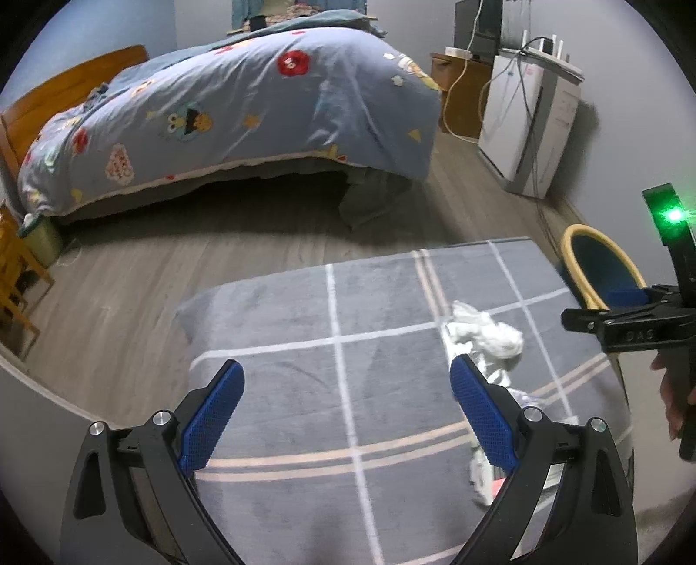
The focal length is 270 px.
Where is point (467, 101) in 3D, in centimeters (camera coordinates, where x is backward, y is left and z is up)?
(-113.8, -67.3, 105.0)

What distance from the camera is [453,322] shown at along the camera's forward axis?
290mm

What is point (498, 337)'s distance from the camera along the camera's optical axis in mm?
249

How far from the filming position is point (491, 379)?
24.3cm

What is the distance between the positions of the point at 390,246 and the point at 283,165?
0.36m

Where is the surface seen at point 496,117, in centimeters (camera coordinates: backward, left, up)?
(-88.0, -65.4, 75.4)

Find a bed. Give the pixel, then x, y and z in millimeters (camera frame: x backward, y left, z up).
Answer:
(244, 108), at (-513, 256, 438)

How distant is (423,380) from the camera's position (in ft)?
0.83

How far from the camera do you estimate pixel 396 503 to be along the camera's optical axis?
6.94 inches

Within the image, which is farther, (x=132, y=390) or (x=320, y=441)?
(x=132, y=390)

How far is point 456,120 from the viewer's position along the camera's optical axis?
125.1cm

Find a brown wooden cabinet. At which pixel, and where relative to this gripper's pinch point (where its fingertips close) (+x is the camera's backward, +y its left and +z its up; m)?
(463,98), offset (-0.996, -0.644, 1.097)

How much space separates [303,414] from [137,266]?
79.1 centimetres

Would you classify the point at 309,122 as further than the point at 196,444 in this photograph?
Yes

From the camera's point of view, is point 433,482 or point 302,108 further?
point 302,108

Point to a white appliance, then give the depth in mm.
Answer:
(528, 130), 696 mm

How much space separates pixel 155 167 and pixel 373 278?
30.40 inches

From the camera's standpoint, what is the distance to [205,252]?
0.69 metres

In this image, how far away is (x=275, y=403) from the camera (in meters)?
0.23

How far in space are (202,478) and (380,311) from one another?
26.5 cm

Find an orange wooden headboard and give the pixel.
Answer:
(65, 82)
